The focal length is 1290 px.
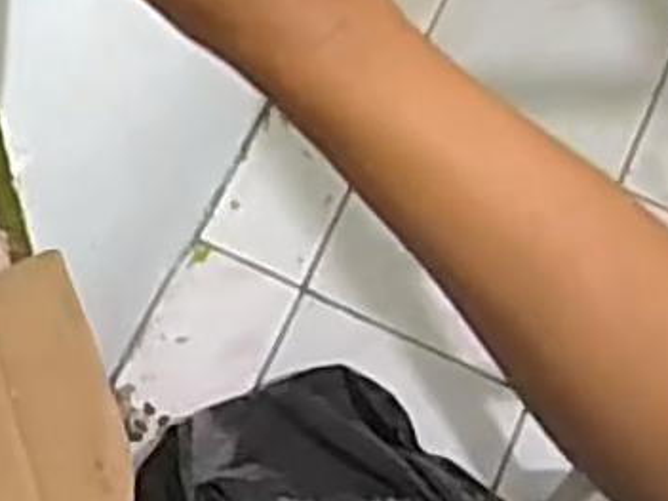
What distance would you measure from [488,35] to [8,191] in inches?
44.93

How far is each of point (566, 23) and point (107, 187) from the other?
70.7 cm

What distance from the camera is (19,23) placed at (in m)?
1.332

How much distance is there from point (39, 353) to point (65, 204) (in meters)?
0.946

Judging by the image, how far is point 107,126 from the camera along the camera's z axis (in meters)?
1.430

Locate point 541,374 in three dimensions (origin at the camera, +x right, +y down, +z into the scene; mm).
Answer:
(71, 43, 450)

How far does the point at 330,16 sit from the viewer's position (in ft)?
1.442

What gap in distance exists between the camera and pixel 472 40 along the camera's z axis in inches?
72.53

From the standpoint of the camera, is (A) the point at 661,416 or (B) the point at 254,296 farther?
(B) the point at 254,296

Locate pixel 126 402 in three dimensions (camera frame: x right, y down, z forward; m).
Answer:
(-0.243, 0.179, 1.497)

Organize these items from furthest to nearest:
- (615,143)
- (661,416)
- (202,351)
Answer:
(615,143) > (202,351) > (661,416)

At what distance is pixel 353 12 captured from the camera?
17.53 inches

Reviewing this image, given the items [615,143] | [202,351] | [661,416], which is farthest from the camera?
[615,143]

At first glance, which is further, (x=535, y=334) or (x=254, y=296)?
(x=254, y=296)

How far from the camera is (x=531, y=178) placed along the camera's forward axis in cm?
44.5

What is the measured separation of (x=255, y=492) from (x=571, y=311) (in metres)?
0.872

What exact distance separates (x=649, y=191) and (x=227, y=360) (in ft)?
2.029

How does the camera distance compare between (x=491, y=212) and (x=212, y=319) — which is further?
(x=212, y=319)

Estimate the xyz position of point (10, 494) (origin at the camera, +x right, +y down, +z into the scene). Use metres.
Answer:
(-0.118, 0.089, 0.461)

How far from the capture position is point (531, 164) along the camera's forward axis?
17.63 inches

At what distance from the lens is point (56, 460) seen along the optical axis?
0.472 meters

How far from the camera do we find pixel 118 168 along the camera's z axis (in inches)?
57.23

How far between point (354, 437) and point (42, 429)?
0.973 m
